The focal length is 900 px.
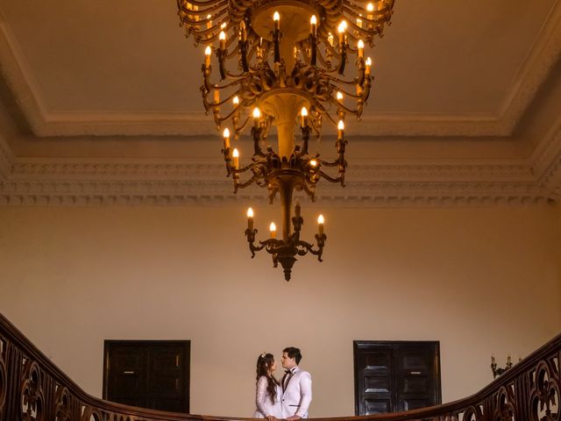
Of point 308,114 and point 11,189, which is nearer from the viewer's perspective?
point 308,114

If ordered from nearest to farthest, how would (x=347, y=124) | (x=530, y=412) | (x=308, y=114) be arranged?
(x=530, y=412) → (x=308, y=114) → (x=347, y=124)

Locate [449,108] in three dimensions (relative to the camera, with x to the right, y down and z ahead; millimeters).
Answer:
(2429, -1470, 12977)

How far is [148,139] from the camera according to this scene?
13.9 meters

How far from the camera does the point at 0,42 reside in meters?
10.9

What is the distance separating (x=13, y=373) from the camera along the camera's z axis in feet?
18.8

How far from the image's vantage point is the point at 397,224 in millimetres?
13750

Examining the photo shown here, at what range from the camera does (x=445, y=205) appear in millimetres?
13867

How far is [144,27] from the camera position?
1077 cm

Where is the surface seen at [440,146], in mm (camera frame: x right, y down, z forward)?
(2473, -996, 13938)

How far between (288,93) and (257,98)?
27 cm

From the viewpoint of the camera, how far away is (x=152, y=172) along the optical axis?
45.2ft

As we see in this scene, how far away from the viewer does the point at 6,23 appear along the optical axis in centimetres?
1073

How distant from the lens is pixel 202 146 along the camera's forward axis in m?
13.9

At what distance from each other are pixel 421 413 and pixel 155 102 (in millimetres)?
6564

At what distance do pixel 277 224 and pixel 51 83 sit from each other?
3.98m

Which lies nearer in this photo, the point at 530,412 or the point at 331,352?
the point at 530,412

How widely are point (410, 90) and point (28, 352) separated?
25.5 ft

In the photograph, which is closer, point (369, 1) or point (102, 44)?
point (369, 1)

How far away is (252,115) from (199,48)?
443 cm

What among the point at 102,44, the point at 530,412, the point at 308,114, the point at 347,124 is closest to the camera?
the point at 530,412

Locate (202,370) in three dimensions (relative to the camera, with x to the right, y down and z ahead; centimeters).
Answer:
(-112, 231, 1299)

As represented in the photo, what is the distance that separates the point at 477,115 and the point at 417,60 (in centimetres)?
206
